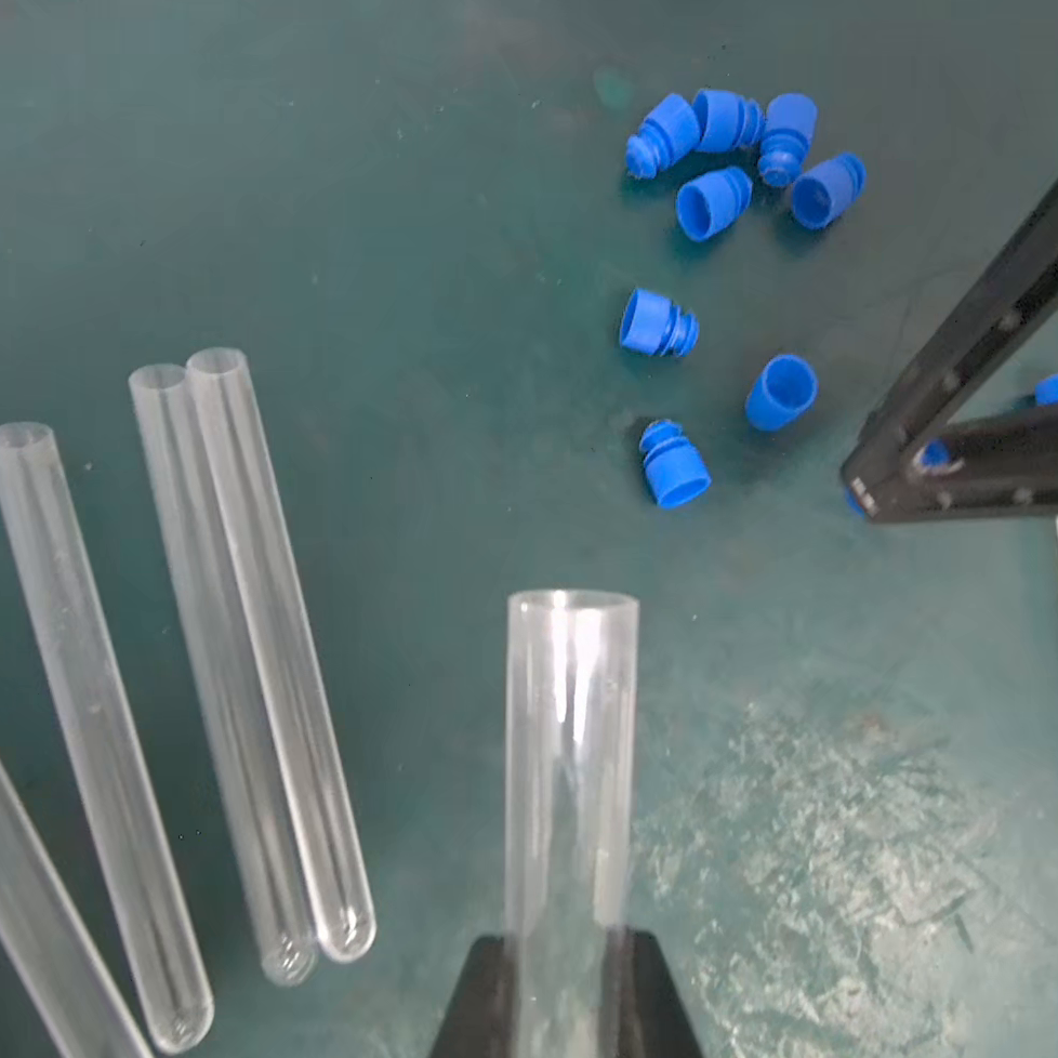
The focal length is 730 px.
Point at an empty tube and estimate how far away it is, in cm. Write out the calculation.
Location: (73, 716)
Edge pixels: (13, 425), (189, 1048)
Apparent span = sqrt((189 - 13)**2 + (1048 - 425)**2) = 647 px
True span ~ 15.5 cm
Depth = focal length * true span / apparent span = 730 * 15.5 / 647 = 17.5 cm
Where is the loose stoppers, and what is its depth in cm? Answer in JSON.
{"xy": [723, 118], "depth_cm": 21.4}
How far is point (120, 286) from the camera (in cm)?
20.1
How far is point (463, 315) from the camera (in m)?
0.21
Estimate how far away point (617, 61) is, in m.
0.23
